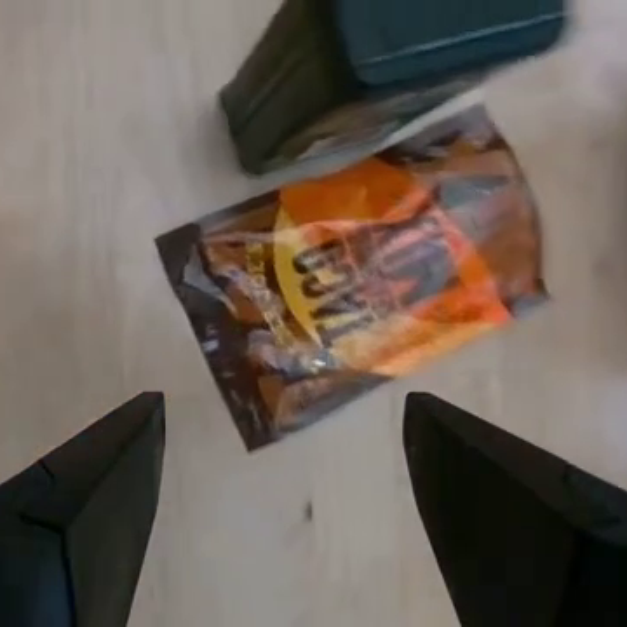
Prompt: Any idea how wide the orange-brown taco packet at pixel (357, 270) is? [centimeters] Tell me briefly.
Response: Looks like 7.4 cm.

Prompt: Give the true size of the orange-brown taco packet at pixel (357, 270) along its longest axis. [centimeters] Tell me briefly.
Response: My estimate is 13.2 cm.

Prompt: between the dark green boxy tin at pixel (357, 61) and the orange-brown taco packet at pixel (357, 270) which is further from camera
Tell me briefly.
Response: Farther: the orange-brown taco packet

